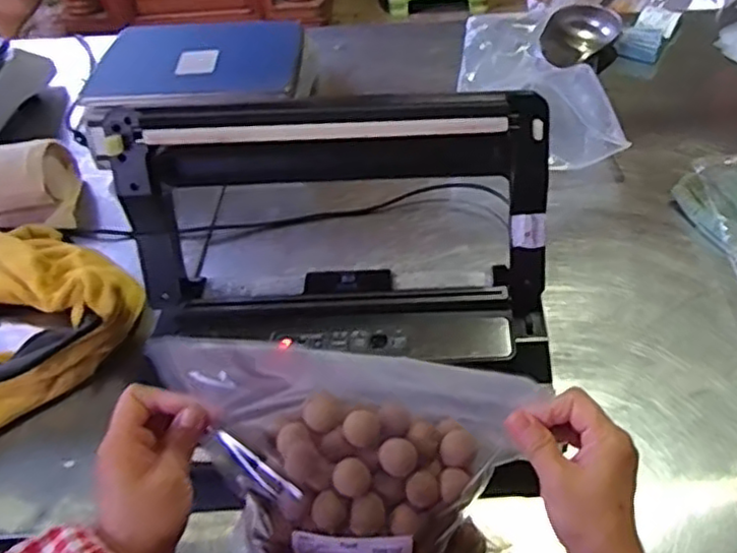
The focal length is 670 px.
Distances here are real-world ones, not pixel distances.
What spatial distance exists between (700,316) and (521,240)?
0.232 metres

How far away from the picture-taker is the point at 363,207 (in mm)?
882

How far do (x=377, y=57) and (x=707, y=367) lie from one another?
725 millimetres

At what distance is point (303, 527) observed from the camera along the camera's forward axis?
459 millimetres

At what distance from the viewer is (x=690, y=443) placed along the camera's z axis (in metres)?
0.599

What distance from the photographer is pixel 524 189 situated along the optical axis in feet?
1.954

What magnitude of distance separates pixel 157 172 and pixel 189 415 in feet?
0.840

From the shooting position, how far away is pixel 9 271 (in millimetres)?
804

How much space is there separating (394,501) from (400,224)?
0.452 m

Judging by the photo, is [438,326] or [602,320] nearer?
[438,326]

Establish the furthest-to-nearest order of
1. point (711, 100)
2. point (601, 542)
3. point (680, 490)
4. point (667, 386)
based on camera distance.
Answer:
point (711, 100) > point (667, 386) > point (680, 490) > point (601, 542)

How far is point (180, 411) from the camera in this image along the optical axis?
0.461 metres

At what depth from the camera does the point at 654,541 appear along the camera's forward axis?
54.4 centimetres

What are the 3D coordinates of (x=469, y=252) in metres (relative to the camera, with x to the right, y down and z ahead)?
(0.119, -0.028, 0.778)

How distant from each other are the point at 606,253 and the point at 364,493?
1.525 feet

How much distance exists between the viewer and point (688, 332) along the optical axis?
0.671 metres

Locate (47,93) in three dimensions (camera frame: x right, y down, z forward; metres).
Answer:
(-0.494, -0.288, 1.117)

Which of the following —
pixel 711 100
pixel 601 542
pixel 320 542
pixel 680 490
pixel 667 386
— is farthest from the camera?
pixel 711 100

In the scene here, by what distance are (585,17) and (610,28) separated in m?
0.047

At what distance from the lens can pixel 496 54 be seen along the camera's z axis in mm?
1057

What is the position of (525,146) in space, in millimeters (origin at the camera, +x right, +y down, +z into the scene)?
(138, -114, 576)

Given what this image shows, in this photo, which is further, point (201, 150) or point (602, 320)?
point (602, 320)

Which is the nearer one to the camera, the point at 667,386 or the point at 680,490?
the point at 680,490
